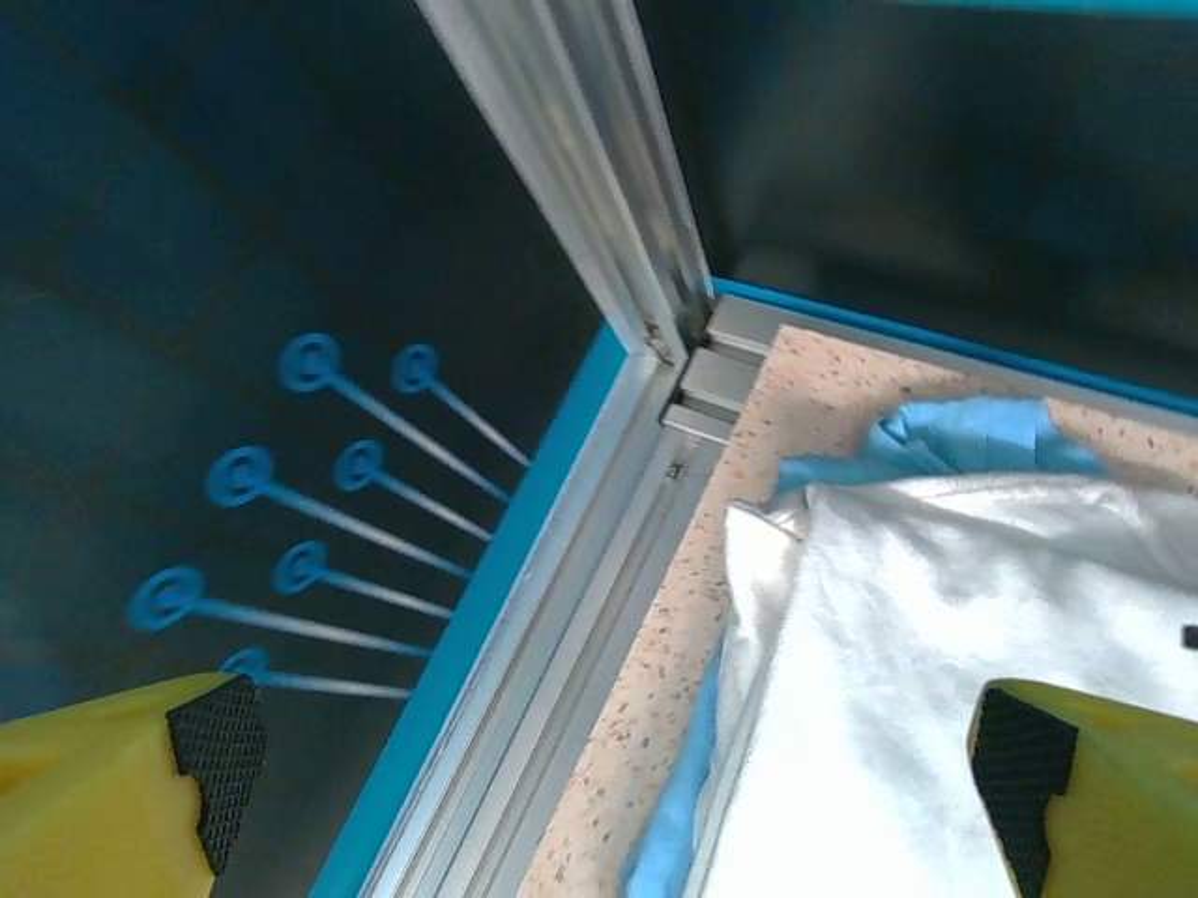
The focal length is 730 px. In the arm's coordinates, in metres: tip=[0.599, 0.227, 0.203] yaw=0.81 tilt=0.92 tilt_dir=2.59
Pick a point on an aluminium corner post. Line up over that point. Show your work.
Aluminium corner post: pixel (599, 188)
Spot straight below the gripper: (731, 748)
Error right in the image ≈ -0.030 m
Error up in the image ≈ 0.184 m
Image right, in the arm's axes = (cos(yaw), sin(yaw)) = (cos(0.81), sin(0.81)) = (0.689, 0.724)
Image up, in the arm's axes = (-sin(yaw), cos(yaw)) = (-0.724, 0.689)
Move = error right × image right + error up × image up = -0.030 × (0.689, 0.724) + 0.184 × (-0.724, 0.689) = (-0.154, 0.105) m
New position = tip + move = (0.599, 0.227) + (-0.154, 0.105) = (0.445, 0.332) m
Length of the move = √((-0.154)² + 0.105²) = 0.186 m
Lined up to begin with (within 0.02 m)? 0.186 ≥ 0.02, so no
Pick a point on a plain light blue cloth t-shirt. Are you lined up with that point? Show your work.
Plain light blue cloth t-shirt: pixel (974, 434)
Spot straight below the gripper: (731, 748)
Error right in the image ≈ 0.088 m
Error up in the image ≈ 0.103 m
Image right, in the arm's axes = (cos(yaw), sin(yaw)) = (cos(0.81), sin(0.81)) = (0.689, 0.724)
Image up, in the arm's axes = (-sin(yaw), cos(yaw)) = (-0.724, 0.689)
Move = error right × image right + error up × image up = 0.088 × (0.689, 0.724) + 0.103 × (-0.724, 0.689) = (-0.014, 0.135) m
New position = tip + move = (0.599, 0.227) + (-0.014, 0.135) = (0.585, 0.362) m
Length of the move = √((-0.014)² + 0.135²) = 0.136 m
Lined up (within 0.02 m)? 0.136 ≥ 0.02, so no
